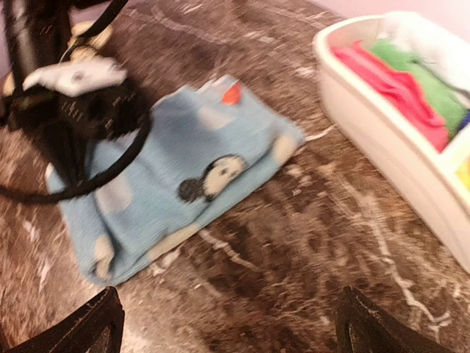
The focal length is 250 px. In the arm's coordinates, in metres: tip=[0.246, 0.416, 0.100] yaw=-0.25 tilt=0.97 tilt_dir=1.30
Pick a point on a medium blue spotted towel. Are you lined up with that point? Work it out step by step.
Medium blue spotted towel: at (211, 151)
Where the gripper would land if it went straight down: (226, 306)
Error right in the picture: about -0.012 m
Error up in the picture: about 0.121 m
Picture right, in the arm's axes = (cos(yaw), sin(yaw)) = (cos(-0.25), sin(-0.25)) = (0.969, -0.247)
Picture up, in the arm's axes = (-sin(yaw), cos(yaw)) = (0.247, 0.969)
Move = error right * picture right + error up * picture up = -0.012 * (0.969, -0.247) + 0.121 * (0.247, 0.969) = (0.018, 0.120) m
New position = tip + move = (0.246, 0.416) + (0.018, 0.120) = (0.264, 0.536) m
Length of the move = sqrt(0.018^2 + 0.120^2) = 0.121 m
Lined up (within 0.02 m)? 0.121 >= 0.02, so no
